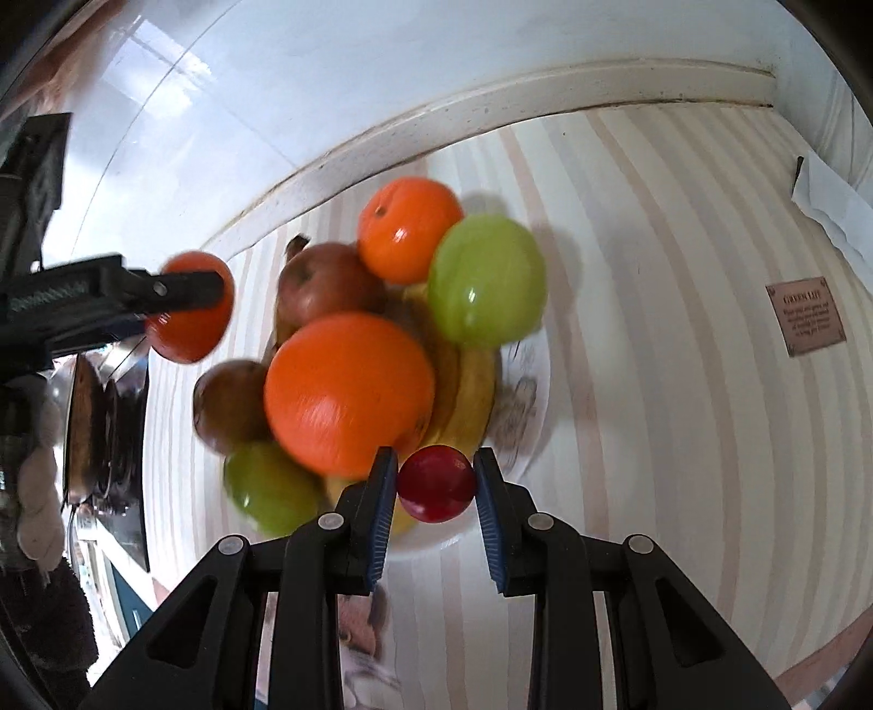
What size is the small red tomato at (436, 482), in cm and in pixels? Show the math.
Real span ~ 2.6 cm
Opposite edges: (400, 501), (471, 466)
Span in the image = sqrt((471 - 400)**2 + (501 - 466)**2) = 79 px
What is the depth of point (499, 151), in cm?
23.9
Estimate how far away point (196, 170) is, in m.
0.243
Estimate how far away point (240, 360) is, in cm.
19.1
